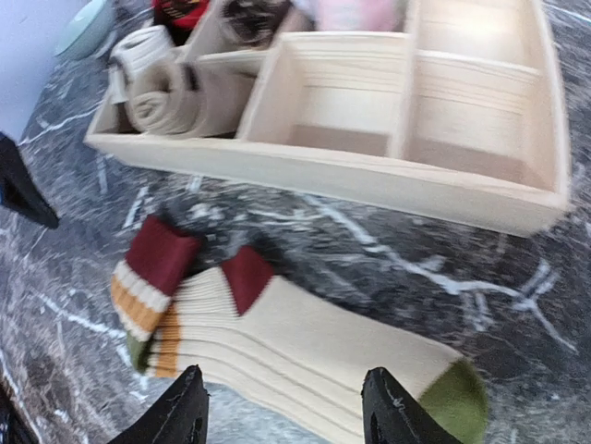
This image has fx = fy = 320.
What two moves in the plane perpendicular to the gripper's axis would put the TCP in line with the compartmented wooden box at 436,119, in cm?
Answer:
The gripper should go 9.0 cm right and 7.0 cm up.
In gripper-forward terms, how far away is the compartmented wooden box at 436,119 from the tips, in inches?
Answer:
4.7 in forward.
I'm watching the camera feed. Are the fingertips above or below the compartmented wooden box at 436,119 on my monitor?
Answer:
In the picture, the fingertips are below the compartmented wooden box at 436,119.
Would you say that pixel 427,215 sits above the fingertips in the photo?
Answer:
Yes.
